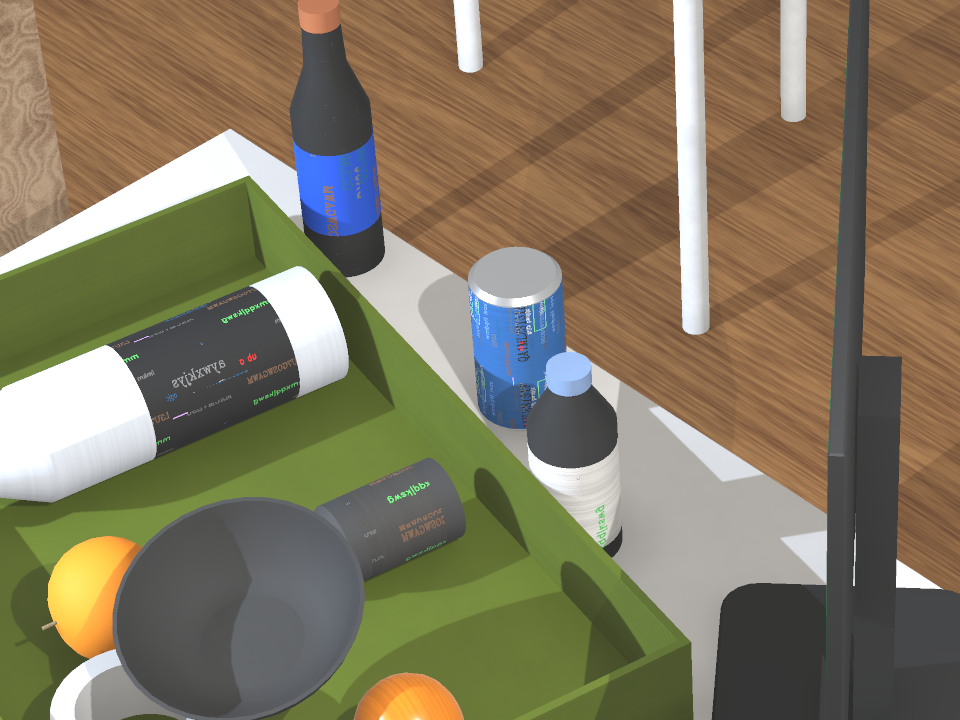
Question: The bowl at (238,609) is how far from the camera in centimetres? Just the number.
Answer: 216

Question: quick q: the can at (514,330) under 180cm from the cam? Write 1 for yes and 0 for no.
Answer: 0

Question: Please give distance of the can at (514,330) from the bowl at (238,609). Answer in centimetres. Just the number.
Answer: 30

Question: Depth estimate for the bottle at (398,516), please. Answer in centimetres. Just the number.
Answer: 225

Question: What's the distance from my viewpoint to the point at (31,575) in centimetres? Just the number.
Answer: 230

